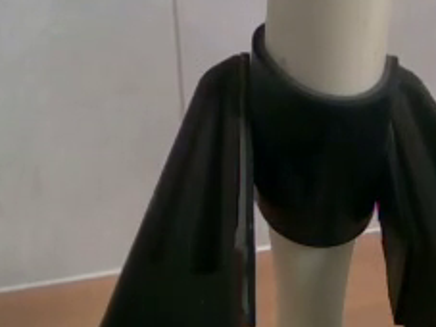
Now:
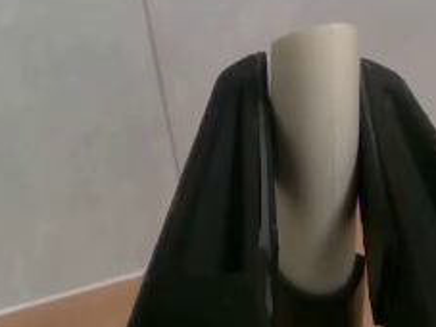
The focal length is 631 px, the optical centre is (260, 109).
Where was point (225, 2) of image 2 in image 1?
[254, 24]
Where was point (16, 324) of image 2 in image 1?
[16, 304]
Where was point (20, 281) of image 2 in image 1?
[23, 262]
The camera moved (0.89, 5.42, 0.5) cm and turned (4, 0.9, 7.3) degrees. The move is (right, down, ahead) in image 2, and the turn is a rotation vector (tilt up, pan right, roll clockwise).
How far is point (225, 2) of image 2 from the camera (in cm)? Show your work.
Match in image 1: (254, 24)
Lens distortion: small
With the camera's turn undone = (254, 24) rotated by (-4, -0.9, -7.3) degrees = (236, 70)
Shift in y = 70 - 2 = 68 px
Pixels from centre = 70 - 109 = -39 px
Depth = (focal length * move down - pixels from centre * move ahead) / shift = (631 * 5.42 - (-39) * 0.5) / 68 = (3420.02 - (-19.5)) / 68 = 3439.52 / 68 = 50.6 cm
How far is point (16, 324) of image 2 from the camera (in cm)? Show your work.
Match in image 1: (16, 304)
Lens distortion: small
With the camera's turn undone = (16, 304) rotated by (-4, -0.9, -7.3) degrees = (28, 386)
Shift in y = 386 - 324 = 62 px
Pixels from centre = 386 - 109 = 277 px
Depth = (focal length * move down - pixels from centre * move ahead) / shift = (631 * 5.42 - 277 * 0.5) / 62 = (3420.02 - 138.5) / 62 = 3281.52 / 62 = 52.9 cm
